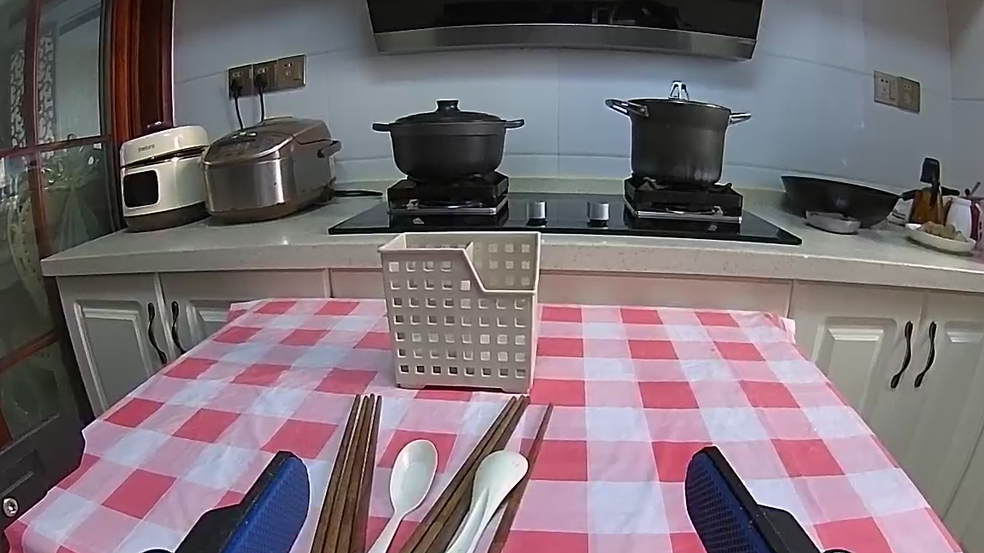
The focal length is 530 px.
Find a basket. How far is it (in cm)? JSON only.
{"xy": [459, 293], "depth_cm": 48.9}
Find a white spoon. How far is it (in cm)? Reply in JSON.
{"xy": [416, 462], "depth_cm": 39.3}
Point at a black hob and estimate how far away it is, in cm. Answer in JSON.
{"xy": [435, 208], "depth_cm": 96.3}
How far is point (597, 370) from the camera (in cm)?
56.9
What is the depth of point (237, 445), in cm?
42.9
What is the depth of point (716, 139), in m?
0.884
